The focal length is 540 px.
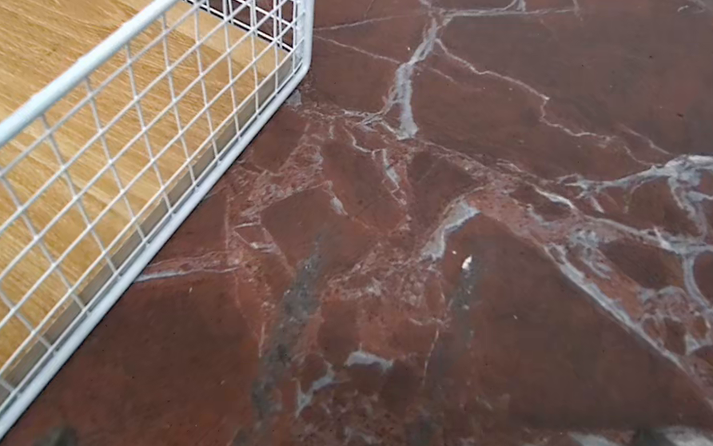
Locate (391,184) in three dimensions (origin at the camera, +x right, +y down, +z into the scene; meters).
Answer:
(0.013, -0.015, 0.211)

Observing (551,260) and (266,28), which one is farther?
(266,28)

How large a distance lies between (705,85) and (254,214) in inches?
8.74

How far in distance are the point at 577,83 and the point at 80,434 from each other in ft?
0.76

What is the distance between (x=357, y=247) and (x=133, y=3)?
0.14 meters

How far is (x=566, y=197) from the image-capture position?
217 millimetres

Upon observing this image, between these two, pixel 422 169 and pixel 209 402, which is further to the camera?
pixel 422 169

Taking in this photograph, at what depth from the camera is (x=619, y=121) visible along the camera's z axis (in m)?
0.24

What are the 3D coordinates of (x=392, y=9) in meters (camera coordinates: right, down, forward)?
(0.018, -0.102, 0.262)

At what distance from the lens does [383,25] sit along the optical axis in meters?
0.26

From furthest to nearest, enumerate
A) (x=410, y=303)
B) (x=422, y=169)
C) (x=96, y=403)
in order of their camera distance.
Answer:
(x=422, y=169), (x=410, y=303), (x=96, y=403)

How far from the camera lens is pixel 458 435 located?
171mm

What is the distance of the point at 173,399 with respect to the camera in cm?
16.7

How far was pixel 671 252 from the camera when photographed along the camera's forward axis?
21.0 cm

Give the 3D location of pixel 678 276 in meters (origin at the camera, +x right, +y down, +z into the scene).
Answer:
(0.118, 0.017, 0.205)

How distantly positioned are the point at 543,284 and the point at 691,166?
94 mm

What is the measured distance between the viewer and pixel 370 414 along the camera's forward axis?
17.1 centimetres

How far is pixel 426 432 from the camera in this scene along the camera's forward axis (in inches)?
6.69

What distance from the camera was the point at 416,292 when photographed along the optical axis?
191 mm

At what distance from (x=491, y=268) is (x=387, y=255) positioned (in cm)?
3.8

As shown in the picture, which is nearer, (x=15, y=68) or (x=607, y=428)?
(x=607, y=428)

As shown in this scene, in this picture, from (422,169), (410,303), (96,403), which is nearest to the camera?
(96,403)
